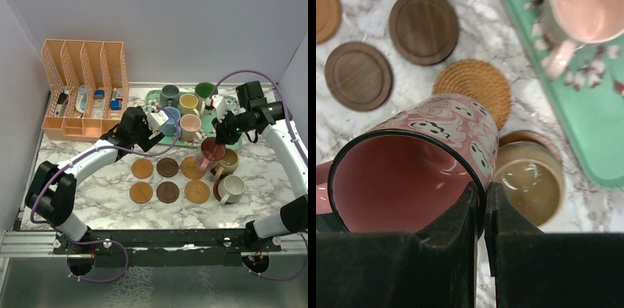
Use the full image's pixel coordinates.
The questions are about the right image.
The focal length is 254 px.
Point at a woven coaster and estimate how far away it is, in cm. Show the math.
Pixel: (472, 85)
Edge pixels: (444, 69), (511, 105)
Span in the image = √((511 - 444)² + (105 - 69)²) = 76 px
Actual span ≈ 9.9 cm
Distance from the camera = focal length · actual span / span in the image = 254 · 9.9 / 76 = 33.1 cm
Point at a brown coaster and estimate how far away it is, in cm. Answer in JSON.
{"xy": [518, 136], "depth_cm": 34.6}
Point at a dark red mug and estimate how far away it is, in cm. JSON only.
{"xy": [418, 173], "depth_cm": 20.4}
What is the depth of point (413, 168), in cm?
20.1
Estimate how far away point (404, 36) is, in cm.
32.1
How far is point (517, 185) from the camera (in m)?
0.358
